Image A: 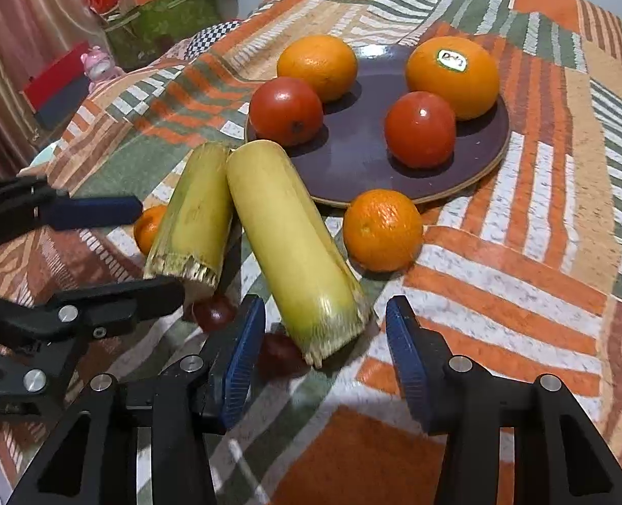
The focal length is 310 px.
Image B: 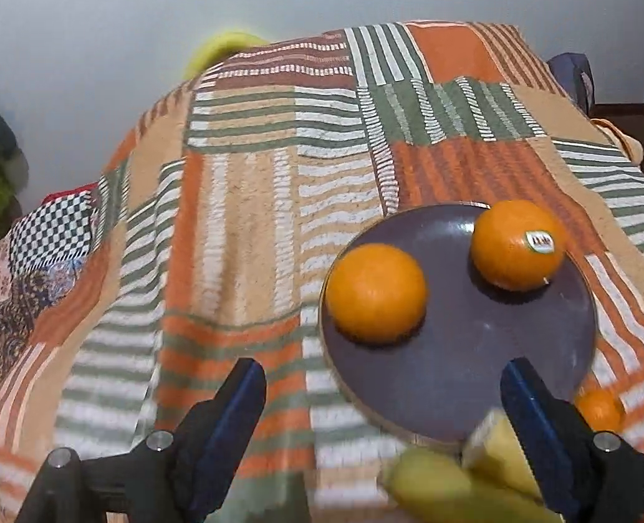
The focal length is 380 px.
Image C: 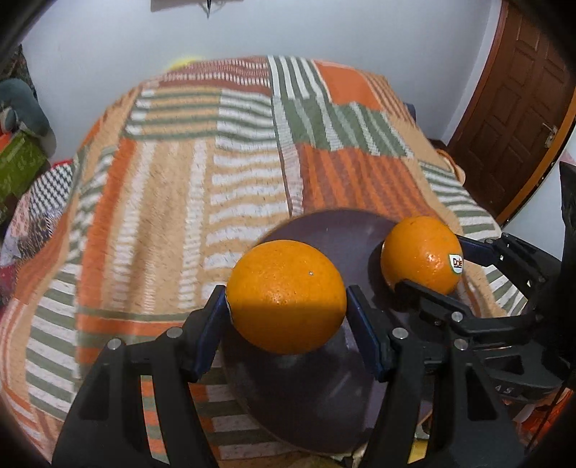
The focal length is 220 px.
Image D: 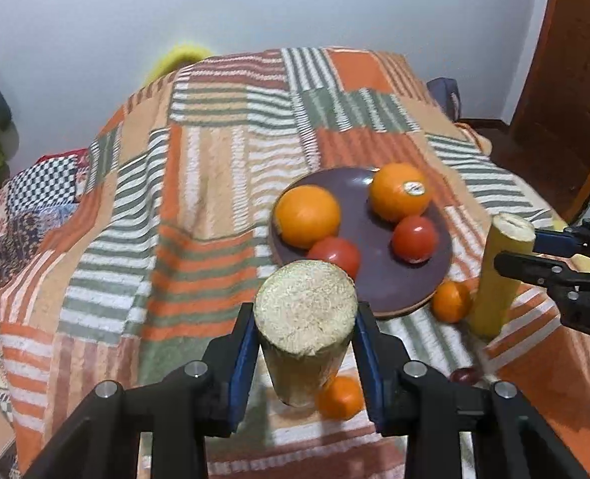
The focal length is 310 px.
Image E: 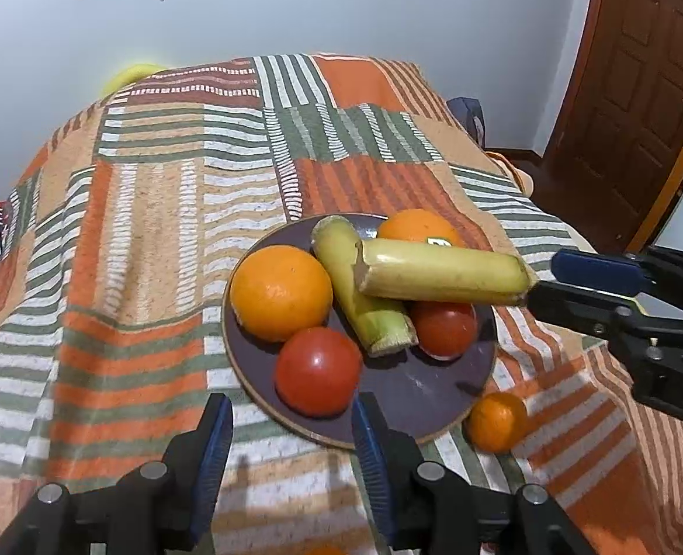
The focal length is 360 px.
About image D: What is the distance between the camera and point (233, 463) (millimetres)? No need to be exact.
171 mm
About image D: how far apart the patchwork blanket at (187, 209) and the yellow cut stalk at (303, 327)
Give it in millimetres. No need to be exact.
255 mm
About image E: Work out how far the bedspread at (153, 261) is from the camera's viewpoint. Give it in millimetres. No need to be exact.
273 mm
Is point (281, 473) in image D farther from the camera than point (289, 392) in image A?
Yes
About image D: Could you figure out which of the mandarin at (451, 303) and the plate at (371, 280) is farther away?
The plate
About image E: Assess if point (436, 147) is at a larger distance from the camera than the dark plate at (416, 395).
Yes
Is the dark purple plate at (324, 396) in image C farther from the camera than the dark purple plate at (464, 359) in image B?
No
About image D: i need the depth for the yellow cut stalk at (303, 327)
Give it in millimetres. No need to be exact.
95 mm
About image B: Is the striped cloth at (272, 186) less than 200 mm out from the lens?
No
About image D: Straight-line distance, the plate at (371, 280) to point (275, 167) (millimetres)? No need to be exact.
193 mm
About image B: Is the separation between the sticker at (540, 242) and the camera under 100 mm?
No
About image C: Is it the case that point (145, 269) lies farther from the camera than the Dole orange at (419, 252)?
Yes
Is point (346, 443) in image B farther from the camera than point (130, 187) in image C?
Yes
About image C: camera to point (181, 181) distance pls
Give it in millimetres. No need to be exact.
204 mm
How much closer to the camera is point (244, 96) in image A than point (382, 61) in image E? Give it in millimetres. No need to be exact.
343 mm
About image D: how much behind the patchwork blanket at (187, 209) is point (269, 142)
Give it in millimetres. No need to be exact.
120 mm
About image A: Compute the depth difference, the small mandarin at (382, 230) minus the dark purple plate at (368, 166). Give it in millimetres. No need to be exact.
-64 mm
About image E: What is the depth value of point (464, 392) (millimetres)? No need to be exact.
215 mm
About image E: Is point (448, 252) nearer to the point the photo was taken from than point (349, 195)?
Yes
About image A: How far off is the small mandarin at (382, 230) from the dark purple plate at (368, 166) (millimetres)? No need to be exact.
79 mm
